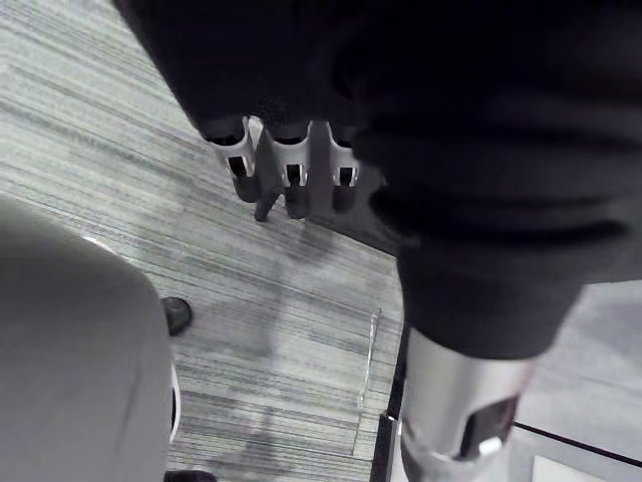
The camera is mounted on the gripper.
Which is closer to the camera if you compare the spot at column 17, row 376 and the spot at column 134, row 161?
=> spot at column 17, row 376
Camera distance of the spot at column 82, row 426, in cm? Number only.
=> 10.2
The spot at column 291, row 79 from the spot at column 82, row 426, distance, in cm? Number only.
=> 12.9
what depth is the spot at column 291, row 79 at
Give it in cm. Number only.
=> 7.8
